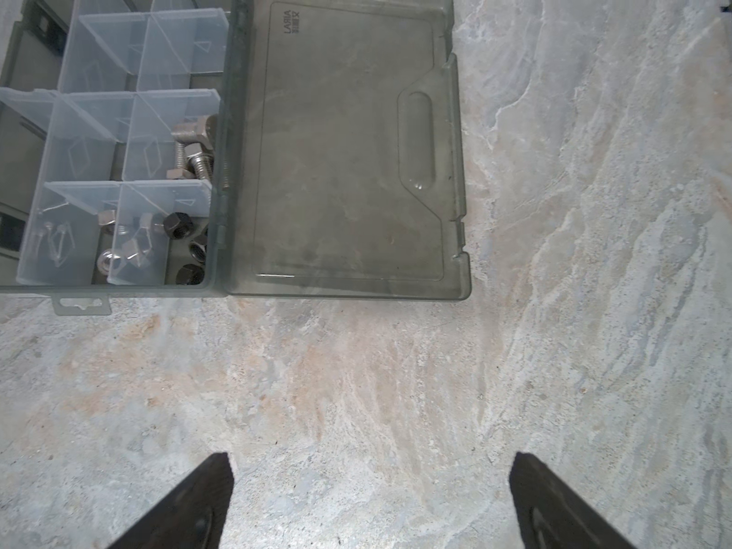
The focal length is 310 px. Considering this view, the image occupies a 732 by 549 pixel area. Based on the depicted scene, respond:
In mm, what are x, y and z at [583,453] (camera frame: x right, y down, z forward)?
(175, 135, 237)

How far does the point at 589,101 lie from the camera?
318mm

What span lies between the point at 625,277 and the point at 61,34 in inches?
23.06

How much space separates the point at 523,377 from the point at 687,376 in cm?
13.8

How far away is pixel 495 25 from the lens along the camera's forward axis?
34.3 cm

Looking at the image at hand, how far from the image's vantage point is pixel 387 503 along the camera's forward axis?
23.2 centimetres

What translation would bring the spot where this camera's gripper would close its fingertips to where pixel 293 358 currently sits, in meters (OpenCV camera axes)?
(-0.062, 0.012, 0.171)

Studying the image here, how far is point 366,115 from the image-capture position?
1.034ft

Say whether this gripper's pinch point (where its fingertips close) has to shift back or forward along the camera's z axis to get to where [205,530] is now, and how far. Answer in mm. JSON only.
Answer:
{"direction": "back", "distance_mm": 17}

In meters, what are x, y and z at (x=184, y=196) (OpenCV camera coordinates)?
(-0.149, -0.058, 0.259)

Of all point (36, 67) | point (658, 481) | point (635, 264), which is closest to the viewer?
point (658, 481)

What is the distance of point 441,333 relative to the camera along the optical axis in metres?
0.263

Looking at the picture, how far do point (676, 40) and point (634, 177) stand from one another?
0.535 ft

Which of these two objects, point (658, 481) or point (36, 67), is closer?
point (658, 481)

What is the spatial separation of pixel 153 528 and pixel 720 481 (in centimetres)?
38.0

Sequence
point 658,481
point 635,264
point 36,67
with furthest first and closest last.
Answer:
1. point 36,67
2. point 635,264
3. point 658,481

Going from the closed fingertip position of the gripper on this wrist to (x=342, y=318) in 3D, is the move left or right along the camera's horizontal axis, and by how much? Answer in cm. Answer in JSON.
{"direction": "left", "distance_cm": 2.1}

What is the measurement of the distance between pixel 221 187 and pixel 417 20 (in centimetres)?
26.8

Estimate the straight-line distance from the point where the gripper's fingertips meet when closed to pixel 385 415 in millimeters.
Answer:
167

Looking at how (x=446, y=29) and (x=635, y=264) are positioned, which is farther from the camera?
(x=446, y=29)

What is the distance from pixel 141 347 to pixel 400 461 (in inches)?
9.41

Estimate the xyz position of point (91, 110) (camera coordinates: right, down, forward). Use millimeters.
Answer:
(-235, -131, 276)

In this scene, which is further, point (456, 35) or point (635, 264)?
point (456, 35)

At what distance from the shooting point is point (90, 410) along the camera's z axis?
10.04 inches

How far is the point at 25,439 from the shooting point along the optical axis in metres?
0.251

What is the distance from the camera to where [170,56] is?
30.6 cm

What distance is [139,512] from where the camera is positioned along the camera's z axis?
23.4 cm
